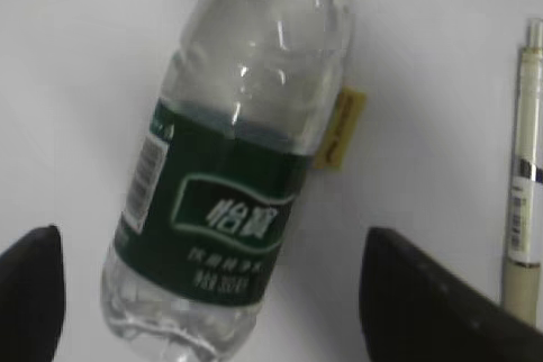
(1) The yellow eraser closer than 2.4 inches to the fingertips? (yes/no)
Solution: no
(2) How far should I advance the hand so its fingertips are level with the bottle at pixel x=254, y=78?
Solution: about 2.7 inches
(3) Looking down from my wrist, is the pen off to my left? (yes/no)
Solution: no
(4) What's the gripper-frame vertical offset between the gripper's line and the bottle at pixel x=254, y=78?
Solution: up 1.0 inches
